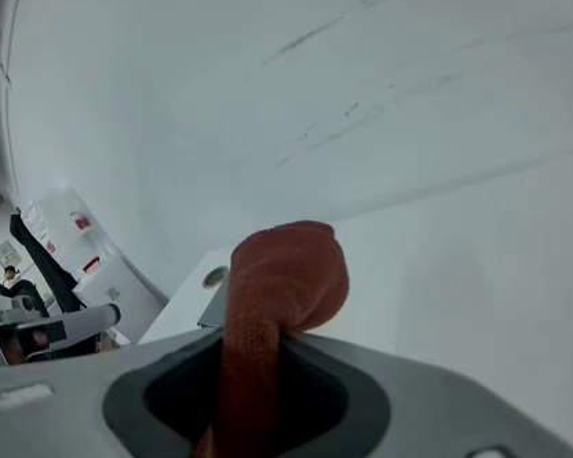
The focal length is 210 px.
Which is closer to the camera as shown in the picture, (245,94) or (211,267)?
(245,94)

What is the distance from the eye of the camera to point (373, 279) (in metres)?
0.27

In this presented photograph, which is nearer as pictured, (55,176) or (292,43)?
(292,43)

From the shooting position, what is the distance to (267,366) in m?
0.08

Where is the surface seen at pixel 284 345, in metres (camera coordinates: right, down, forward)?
(0.001, 0.050, 0.083)

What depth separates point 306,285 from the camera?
0.10 metres

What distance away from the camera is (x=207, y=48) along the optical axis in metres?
0.30

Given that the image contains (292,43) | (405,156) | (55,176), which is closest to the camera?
(292,43)

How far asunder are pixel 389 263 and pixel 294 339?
23.2 cm

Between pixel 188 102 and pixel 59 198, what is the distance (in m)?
1.01

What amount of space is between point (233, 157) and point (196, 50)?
9.24 inches

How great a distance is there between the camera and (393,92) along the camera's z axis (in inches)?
11.27

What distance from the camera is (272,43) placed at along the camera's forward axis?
0.28 metres

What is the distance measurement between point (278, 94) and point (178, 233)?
52.2 cm

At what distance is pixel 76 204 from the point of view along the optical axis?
754mm

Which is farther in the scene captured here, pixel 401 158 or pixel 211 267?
pixel 211 267

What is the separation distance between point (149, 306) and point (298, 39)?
1317mm

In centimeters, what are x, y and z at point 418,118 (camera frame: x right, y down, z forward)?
(21.7, -17.2, 29.7)

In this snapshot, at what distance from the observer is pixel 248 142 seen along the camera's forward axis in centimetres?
39.7

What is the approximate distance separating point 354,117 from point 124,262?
1211 millimetres

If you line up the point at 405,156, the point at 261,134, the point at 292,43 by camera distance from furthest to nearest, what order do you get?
the point at 261,134
the point at 405,156
the point at 292,43

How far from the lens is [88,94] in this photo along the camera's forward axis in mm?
396

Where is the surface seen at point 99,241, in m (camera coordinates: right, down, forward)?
(-0.999, 0.070, 0.845)
